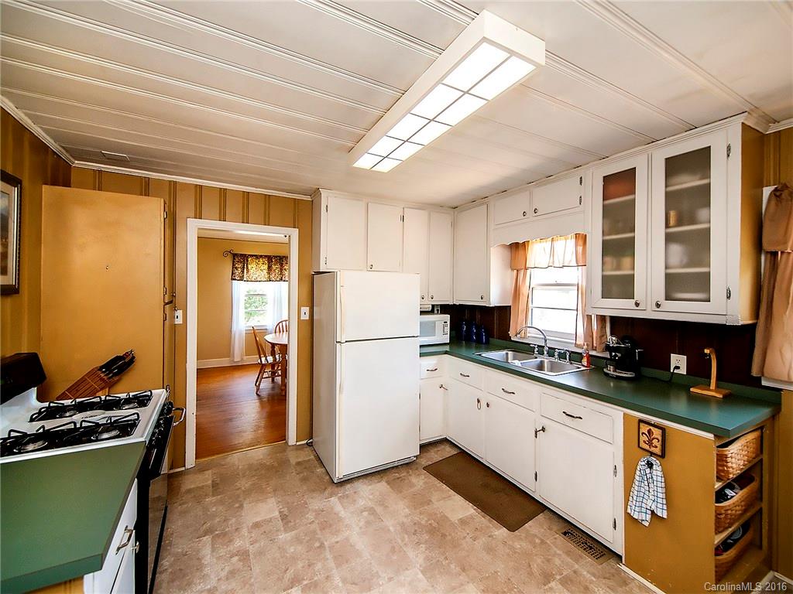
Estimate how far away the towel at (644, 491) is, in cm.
161.4
